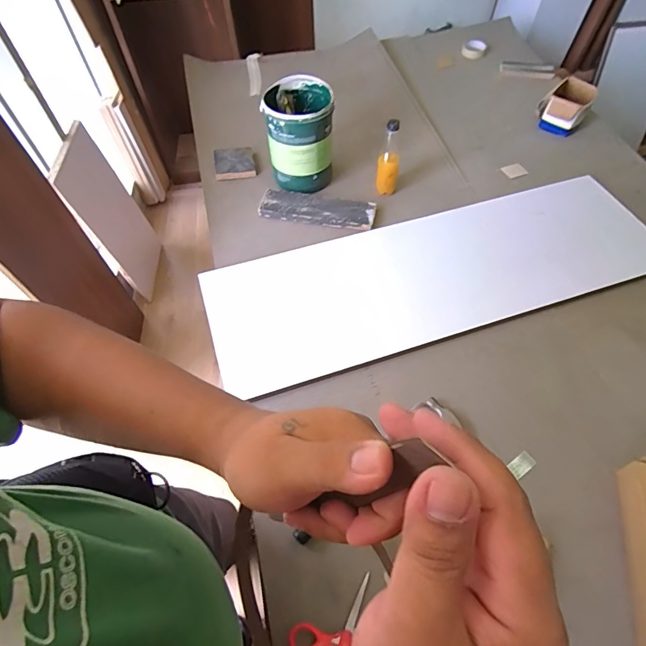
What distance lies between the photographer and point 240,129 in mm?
1357

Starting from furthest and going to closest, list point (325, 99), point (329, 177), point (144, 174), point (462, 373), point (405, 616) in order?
point (144, 174)
point (329, 177)
point (325, 99)
point (462, 373)
point (405, 616)

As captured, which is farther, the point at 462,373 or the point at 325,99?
the point at 325,99

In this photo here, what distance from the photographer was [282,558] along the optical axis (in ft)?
2.087

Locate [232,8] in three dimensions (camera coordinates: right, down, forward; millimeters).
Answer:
(-350, -1219, 1606)

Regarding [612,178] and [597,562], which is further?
[612,178]

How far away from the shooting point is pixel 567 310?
34.84 inches

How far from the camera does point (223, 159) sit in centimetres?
116.7

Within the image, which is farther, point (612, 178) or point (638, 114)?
point (638, 114)

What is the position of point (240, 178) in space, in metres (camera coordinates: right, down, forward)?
(-0.229, -0.403, 1.157)

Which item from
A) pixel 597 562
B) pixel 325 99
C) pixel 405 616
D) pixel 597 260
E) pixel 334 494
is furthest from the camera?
pixel 325 99

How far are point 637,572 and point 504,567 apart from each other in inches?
25.72

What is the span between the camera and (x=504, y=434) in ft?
2.509

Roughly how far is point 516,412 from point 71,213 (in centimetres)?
143.5

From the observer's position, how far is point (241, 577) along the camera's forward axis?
643 mm

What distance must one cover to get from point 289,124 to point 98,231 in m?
0.902

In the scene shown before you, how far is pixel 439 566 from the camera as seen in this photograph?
140mm

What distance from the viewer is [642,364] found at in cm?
83.3

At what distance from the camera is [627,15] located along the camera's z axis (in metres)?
1.612

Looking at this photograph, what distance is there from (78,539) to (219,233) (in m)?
0.926

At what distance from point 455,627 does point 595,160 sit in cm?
136.4

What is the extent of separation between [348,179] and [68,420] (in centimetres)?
96.9

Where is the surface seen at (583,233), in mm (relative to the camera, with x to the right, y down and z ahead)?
(608, -209, 965)
